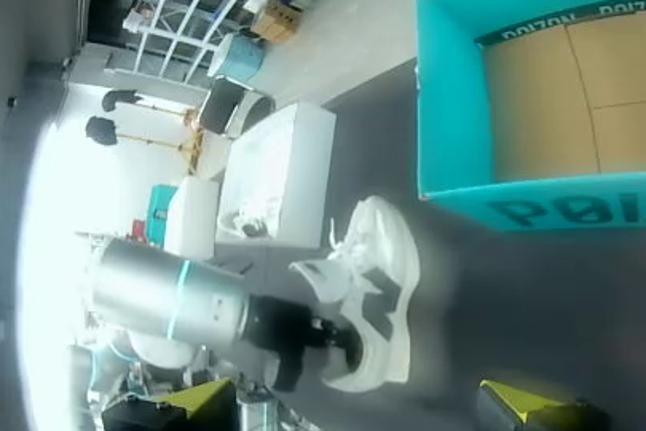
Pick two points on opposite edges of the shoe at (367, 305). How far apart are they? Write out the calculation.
Real size: about 22.4 cm
Edges: (346, 232), (390, 381)
Size in the image = sqrt((390 - 346)^2 + (381 - 232)^2) = 155 px
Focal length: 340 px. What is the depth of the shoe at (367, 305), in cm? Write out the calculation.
Depth = focal length * real size / size in the image = 340 * 22.4 / 155 = 49.1 cm
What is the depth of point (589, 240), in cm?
30.6
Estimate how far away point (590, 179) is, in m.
0.182
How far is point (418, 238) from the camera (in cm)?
48.5
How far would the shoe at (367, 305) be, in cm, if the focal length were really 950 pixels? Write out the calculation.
Depth = focal length * real size / size in the image = 950 * 22.4 / 155 = 137.3 cm
